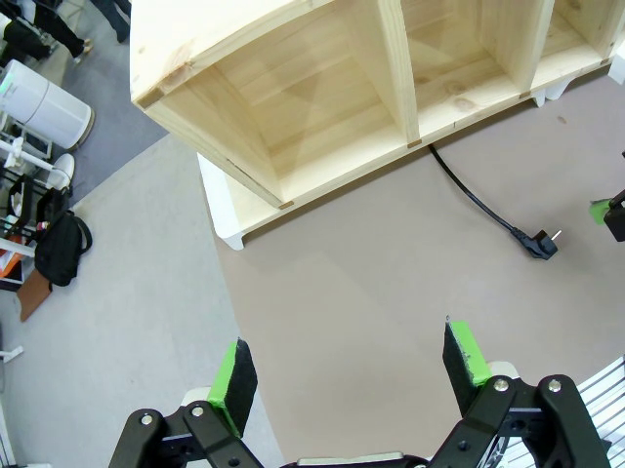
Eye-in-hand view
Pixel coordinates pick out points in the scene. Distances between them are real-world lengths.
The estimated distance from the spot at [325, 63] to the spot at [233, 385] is 50 cm.
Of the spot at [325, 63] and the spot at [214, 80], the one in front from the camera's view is the spot at [214, 80].
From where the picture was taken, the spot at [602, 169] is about 40 cm away.
